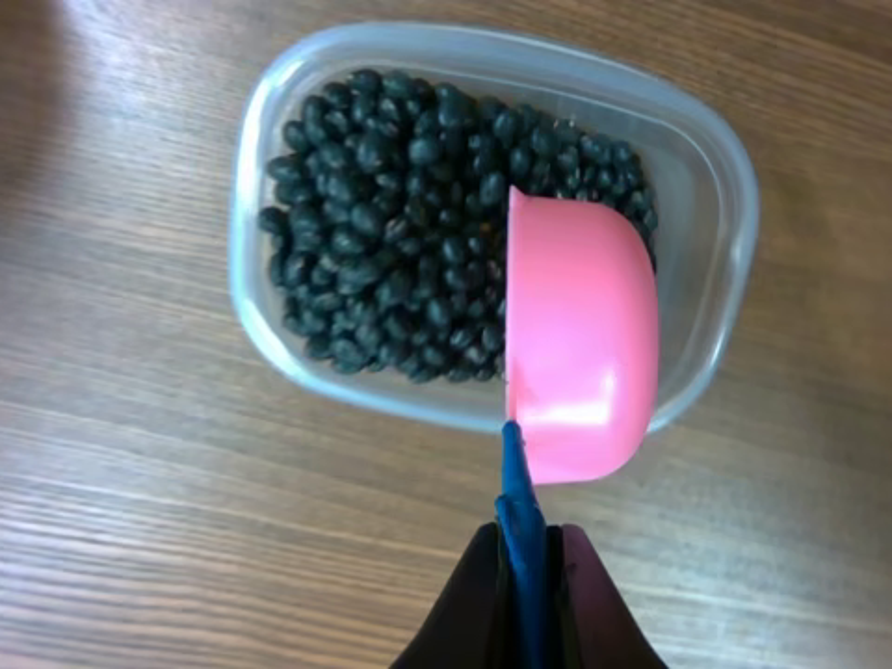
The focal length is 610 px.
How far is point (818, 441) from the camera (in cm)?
28.6
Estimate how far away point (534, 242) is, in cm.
12.9
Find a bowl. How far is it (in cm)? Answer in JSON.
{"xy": [521, 67], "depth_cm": 17.3}
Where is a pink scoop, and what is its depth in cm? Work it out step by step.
Location: (582, 300)
Opposite edges: (506, 336), (656, 336)
Apparent size = 656 − 506 = 150 px
Actual size ≈ 3.1 cm
Distance = focal length × actual size ÷ apparent size = 610 × 3.1 ÷ 150 = 12.6 cm
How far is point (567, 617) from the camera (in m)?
0.064
